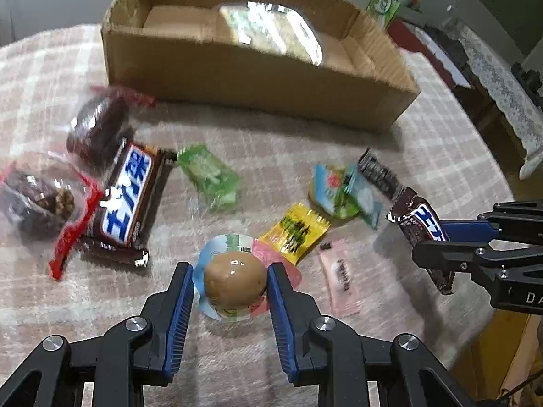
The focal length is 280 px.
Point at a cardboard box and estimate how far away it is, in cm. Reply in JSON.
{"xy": [168, 47], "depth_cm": 15.0}
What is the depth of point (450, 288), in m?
0.141
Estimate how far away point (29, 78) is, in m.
0.185
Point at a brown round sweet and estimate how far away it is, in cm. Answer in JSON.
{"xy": [234, 274], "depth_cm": 11.4}
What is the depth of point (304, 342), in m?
0.074
